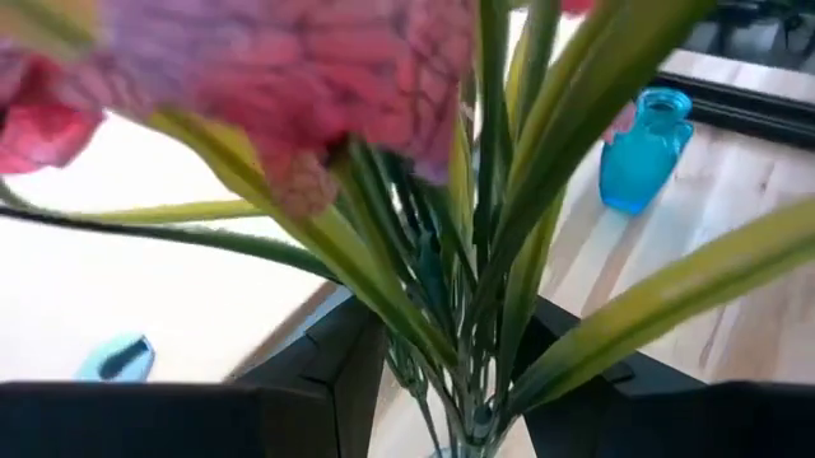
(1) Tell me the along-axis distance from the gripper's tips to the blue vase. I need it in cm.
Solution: 31
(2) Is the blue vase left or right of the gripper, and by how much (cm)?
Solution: right 22
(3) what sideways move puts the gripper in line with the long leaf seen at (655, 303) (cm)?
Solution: right 3
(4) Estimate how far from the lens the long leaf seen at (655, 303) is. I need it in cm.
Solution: 7
